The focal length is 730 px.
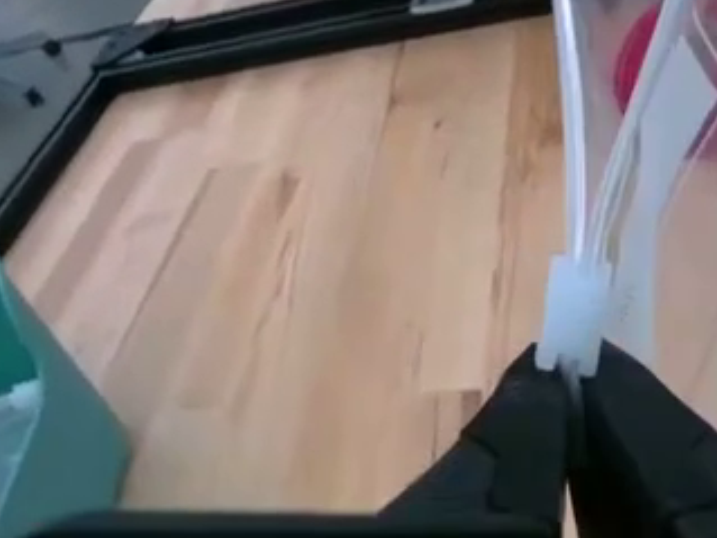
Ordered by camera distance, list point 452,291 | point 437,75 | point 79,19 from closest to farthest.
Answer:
point 452,291, point 437,75, point 79,19

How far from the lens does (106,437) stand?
14.51 inches

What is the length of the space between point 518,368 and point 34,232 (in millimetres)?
538

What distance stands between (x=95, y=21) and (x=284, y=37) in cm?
299.0

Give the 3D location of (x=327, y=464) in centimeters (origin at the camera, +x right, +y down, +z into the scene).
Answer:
(-1.3, 8.9, 34.1)

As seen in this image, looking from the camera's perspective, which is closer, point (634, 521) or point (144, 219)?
point (634, 521)

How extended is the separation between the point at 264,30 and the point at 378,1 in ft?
0.343

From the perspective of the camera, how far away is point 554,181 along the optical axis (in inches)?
15.99

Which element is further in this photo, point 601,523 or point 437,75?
point 437,75

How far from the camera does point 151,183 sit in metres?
0.558

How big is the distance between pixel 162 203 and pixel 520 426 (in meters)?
0.488

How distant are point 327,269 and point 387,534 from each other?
39.3cm

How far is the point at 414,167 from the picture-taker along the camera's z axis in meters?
0.461

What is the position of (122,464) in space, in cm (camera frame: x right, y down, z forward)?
(-11.1, 9.4, 38.1)

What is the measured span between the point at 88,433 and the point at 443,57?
0.343m

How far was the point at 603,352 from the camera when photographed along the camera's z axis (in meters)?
0.092

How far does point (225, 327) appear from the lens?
0.428 m

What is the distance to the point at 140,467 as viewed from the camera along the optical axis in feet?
1.259

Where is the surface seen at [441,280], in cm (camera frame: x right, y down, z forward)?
(4.5, 0.6, 38.9)

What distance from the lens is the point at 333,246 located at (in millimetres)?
439

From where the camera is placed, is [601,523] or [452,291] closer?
[601,523]

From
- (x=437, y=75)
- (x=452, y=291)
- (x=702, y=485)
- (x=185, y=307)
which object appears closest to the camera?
(x=702, y=485)

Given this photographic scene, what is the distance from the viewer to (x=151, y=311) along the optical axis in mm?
461
